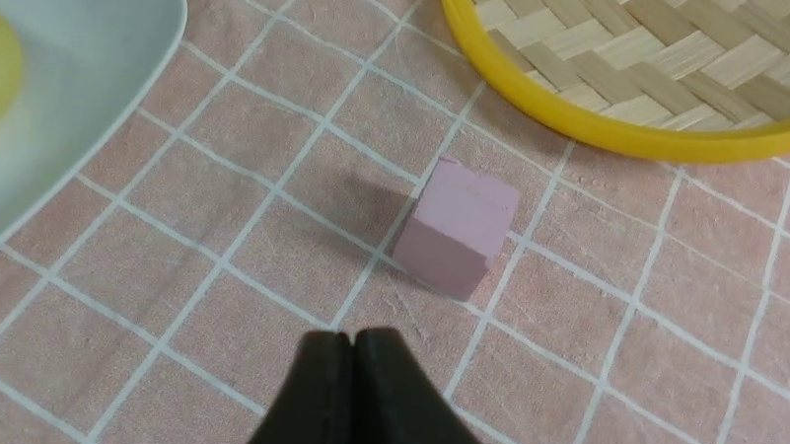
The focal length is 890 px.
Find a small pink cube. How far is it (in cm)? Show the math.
Location: (448, 247)
Endpoints: (429, 286), (484, 175)
Apparent size = sqrt((484 - 429)**2 + (286 - 175)**2) = 124 px
Physical size ~ 4.8 cm
Depth = focal length * physical size / apparent size = 890 * 4.8 / 124 = 34.5 cm
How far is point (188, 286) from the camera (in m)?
0.329
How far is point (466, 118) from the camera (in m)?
0.399
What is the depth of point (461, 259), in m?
0.327
